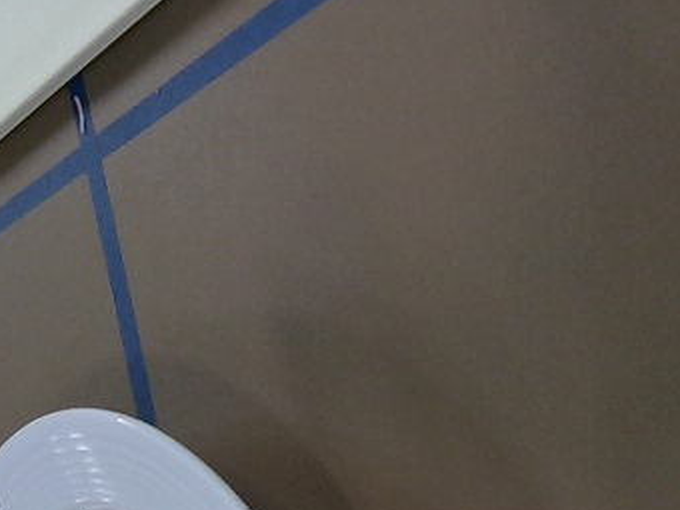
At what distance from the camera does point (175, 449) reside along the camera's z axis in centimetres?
24.8

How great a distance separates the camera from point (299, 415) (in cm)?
26.8

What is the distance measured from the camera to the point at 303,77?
0.262 m

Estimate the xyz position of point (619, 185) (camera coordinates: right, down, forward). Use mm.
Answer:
(60, -15, 203)

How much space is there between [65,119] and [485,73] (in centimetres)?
18.3

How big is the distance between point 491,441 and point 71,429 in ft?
0.430

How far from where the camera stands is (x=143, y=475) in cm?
26.1

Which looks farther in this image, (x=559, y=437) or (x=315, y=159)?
(x=315, y=159)

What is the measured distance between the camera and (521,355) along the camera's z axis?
220mm

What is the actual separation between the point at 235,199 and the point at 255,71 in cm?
3.9

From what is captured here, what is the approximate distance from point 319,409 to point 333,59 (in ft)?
0.321

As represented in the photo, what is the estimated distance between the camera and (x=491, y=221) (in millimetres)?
224

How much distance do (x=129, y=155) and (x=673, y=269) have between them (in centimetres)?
19.0

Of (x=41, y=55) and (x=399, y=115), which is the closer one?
(x=399, y=115)

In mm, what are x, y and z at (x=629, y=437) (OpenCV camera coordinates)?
(61, 39, 204)

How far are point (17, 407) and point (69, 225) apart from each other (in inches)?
3.40

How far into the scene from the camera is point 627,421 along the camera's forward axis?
0.204 metres

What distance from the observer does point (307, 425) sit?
266 millimetres

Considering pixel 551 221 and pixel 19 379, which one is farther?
pixel 19 379

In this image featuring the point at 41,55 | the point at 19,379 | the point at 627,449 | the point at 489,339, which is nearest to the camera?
the point at 627,449

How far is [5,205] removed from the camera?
375 mm

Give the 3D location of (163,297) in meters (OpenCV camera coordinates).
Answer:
(-0.059, 0.014, 0.307)

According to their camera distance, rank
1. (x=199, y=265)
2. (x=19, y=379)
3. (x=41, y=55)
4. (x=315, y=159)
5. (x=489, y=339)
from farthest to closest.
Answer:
(x=19, y=379), (x=41, y=55), (x=199, y=265), (x=315, y=159), (x=489, y=339)
